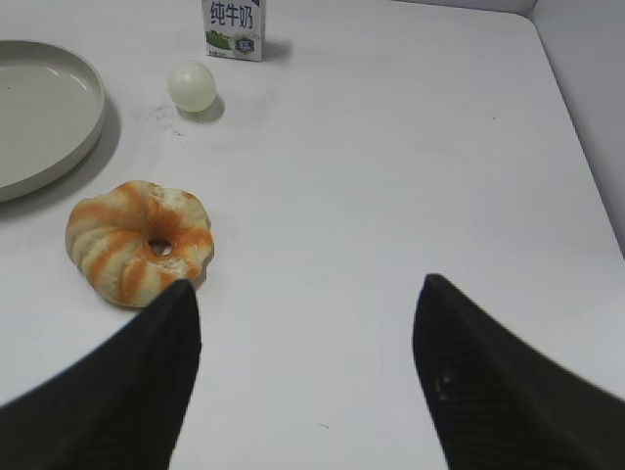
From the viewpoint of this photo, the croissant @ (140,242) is 14 inches away.
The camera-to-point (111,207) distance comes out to 14 inches.
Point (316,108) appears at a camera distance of 19 inches.
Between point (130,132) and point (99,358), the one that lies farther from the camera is point (130,132).
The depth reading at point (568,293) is 15 inches.
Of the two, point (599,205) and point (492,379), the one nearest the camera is point (492,379).
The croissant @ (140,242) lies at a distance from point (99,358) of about 11 inches.
